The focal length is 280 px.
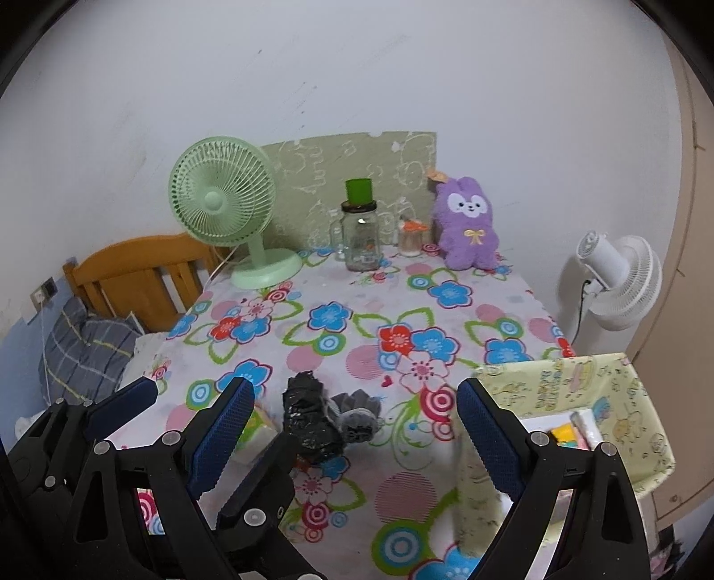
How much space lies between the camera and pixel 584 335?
832 millimetres

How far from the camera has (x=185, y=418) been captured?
0.968ft

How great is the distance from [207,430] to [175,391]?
0.352 meters

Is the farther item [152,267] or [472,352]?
[152,267]

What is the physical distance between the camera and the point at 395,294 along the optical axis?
0.492 metres

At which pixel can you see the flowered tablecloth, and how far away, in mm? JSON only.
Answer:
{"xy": [357, 321], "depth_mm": 436}

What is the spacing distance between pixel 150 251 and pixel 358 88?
74.5 centimetres

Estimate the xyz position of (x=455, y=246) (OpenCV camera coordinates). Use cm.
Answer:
(20.6, -12.2, 52.8)

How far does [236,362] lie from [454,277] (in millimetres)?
426

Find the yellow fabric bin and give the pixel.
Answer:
(624, 393)

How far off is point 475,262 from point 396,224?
0.220 m

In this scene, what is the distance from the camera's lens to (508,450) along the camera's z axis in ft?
0.217

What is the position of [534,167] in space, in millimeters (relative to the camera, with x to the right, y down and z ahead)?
(459, -352, 525)

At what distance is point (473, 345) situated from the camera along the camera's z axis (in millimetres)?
365

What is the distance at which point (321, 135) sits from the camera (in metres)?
0.536

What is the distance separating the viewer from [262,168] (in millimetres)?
402

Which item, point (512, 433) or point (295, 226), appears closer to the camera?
point (512, 433)

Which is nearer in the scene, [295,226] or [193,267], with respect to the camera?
[295,226]

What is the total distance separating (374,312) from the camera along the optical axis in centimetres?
45.2
